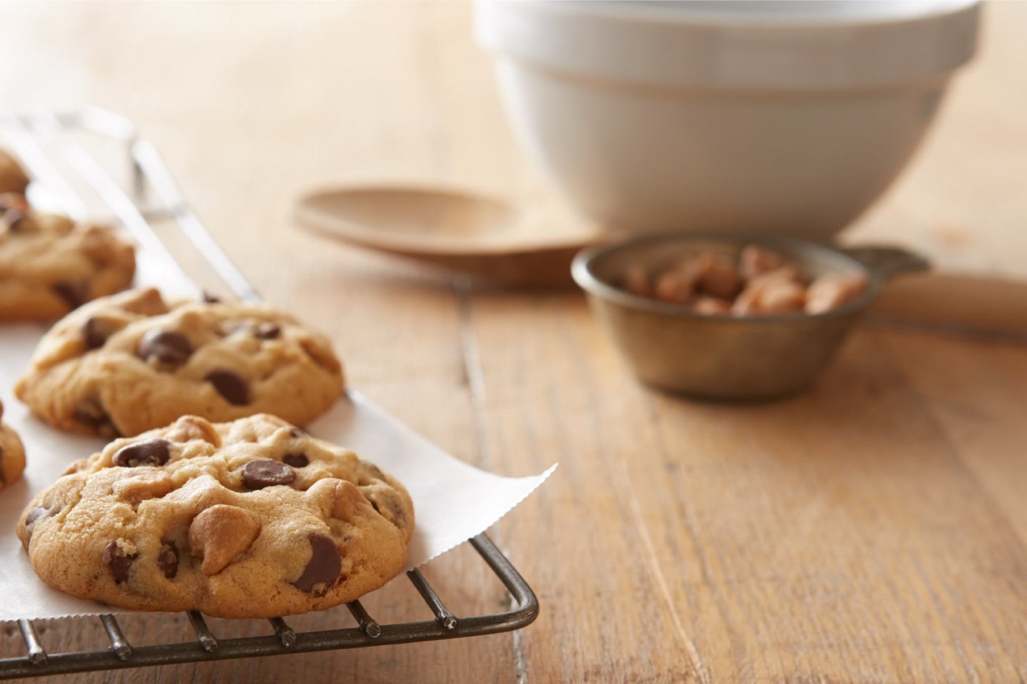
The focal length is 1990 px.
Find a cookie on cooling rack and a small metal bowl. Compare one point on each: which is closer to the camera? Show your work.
Cookie on cooling rack: at (221, 522), depth ≈ 40.1 cm
Small metal bowl: at (726, 335), depth ≈ 52.3 cm
Compare the depths: 40.1 < 52.3
Closer to the camera: cookie on cooling rack
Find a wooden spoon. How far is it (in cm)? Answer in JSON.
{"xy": [449, 229], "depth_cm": 63.0}
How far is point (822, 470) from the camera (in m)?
0.506
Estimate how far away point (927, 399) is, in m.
0.548
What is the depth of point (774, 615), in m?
0.445
